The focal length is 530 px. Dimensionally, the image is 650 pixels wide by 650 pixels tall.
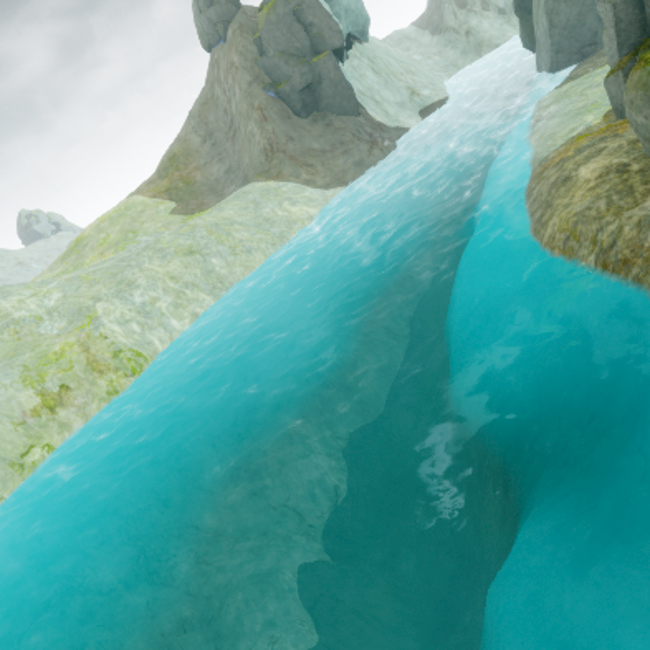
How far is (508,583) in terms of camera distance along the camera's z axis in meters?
10.0

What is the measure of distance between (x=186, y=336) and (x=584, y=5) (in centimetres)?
2796

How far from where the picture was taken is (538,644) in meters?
8.90

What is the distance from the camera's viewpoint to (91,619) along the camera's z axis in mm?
16177

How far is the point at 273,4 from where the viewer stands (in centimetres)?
3723

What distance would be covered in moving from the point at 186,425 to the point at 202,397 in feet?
5.13

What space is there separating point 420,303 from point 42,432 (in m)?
19.6

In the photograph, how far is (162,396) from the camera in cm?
2339

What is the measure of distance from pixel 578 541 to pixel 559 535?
42 centimetres

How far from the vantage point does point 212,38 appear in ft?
146

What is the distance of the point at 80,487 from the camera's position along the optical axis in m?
19.9

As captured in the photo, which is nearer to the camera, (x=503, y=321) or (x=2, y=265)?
(x=503, y=321)

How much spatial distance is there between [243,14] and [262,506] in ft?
130

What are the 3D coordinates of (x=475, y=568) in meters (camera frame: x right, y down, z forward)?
(4.65, 7.61, 17.42)

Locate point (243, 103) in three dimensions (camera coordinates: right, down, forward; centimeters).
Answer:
(-653, -1761, 4076)

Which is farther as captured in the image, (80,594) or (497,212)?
(497,212)

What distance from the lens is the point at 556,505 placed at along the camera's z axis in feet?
35.0

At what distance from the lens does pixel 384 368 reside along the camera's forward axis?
25044mm

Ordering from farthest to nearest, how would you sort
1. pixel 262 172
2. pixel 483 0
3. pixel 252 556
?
1. pixel 483 0
2. pixel 262 172
3. pixel 252 556

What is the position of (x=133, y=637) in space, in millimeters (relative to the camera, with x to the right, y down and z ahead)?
(-5825, 9356, 15986)

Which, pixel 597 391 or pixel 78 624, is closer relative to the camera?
pixel 597 391

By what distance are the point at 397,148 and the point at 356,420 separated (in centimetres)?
2323

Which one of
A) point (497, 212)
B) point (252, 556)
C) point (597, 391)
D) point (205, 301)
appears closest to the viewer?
point (597, 391)
